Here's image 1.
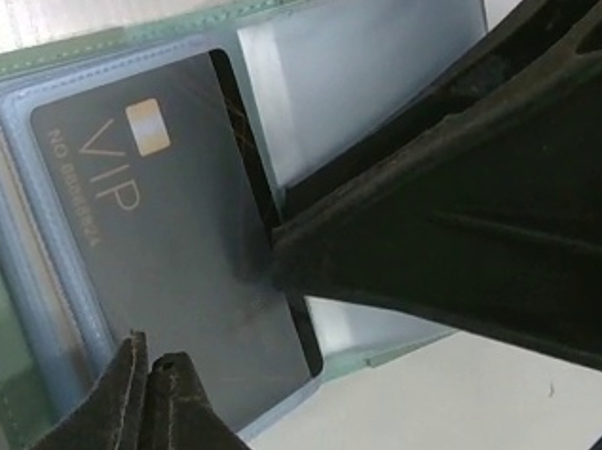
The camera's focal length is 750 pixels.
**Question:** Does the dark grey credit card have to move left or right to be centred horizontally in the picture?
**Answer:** right

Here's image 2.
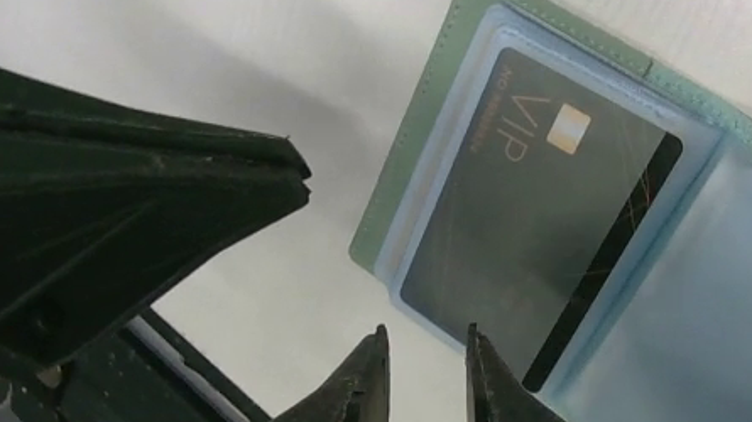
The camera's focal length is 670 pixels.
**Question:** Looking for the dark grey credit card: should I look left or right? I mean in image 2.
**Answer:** right

